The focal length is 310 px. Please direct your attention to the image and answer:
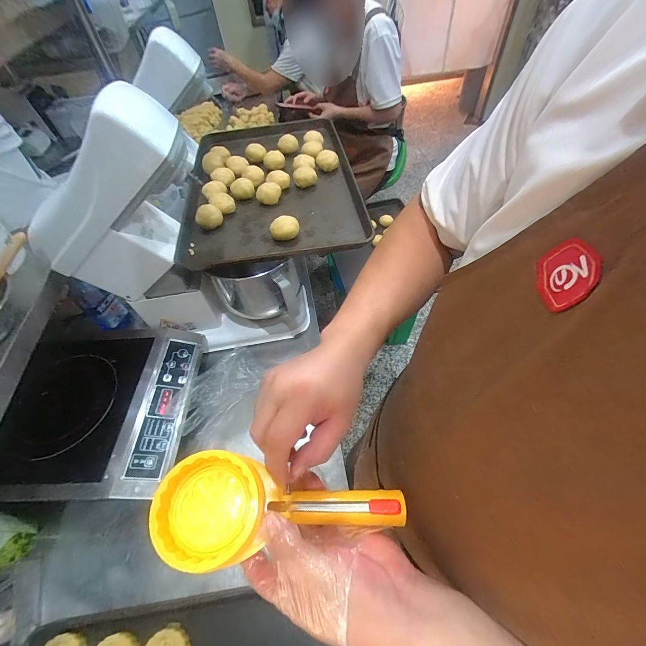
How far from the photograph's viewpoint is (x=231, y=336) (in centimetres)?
78.2

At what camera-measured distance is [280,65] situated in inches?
73.54

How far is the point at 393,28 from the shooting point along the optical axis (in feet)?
3.689

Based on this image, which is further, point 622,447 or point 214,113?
point 214,113

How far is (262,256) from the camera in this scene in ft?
2.002

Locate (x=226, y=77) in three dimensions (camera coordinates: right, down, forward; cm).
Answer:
(-65.6, -167.1, 208.8)

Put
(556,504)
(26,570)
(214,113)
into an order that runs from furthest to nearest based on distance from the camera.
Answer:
(214,113) → (26,570) → (556,504)

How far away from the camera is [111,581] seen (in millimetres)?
541

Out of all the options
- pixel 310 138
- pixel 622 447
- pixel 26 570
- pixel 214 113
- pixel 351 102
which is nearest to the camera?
pixel 622 447

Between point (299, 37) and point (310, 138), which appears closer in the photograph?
point (310, 138)

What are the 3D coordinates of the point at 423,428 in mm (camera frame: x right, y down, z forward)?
(92, 96, 281)

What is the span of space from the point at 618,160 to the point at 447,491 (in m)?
0.248

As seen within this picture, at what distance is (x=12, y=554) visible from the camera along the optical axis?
1.796 feet

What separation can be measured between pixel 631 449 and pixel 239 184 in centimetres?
80.9

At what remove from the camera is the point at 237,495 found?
10.19 inches

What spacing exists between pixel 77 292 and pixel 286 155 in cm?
65.2

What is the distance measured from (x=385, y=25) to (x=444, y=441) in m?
1.416

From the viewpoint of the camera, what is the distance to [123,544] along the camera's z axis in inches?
22.36

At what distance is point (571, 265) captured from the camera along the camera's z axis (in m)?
0.187

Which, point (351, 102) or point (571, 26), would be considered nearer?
point (571, 26)

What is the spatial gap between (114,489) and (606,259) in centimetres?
71.1

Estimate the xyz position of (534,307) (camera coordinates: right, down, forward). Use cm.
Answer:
(14.0, -1.0, 20.3)

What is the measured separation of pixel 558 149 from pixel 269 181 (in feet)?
2.147
